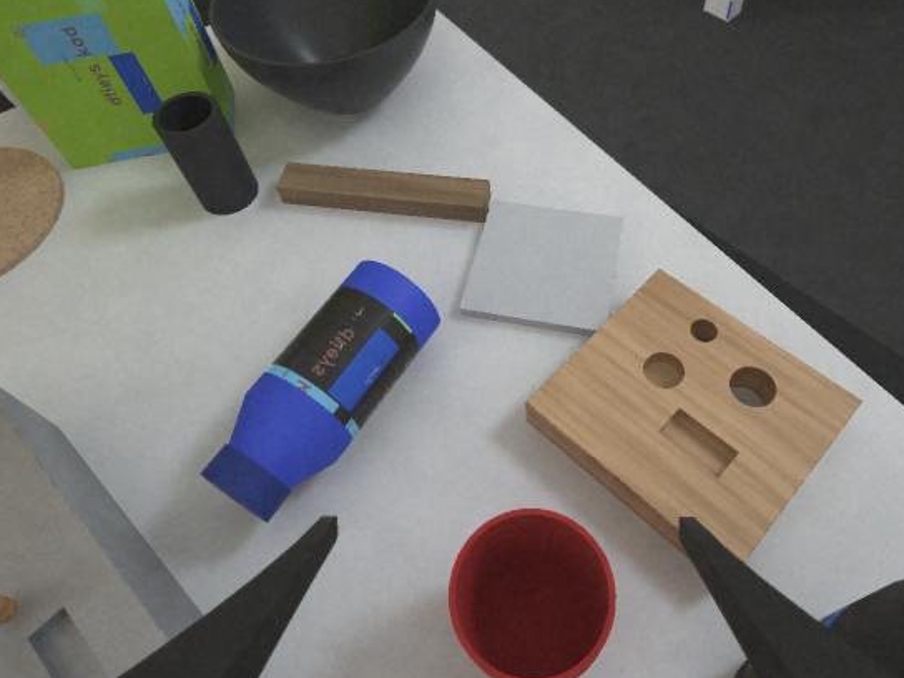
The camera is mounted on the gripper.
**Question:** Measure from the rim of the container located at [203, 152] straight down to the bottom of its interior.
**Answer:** 5.0 cm.

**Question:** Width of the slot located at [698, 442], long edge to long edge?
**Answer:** 1.4 cm.

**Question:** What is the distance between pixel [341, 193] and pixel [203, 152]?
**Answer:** 6.5 cm.

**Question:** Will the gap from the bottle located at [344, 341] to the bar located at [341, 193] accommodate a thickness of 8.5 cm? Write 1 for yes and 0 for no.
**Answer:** 0

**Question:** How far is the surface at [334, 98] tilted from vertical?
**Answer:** 31 degrees.

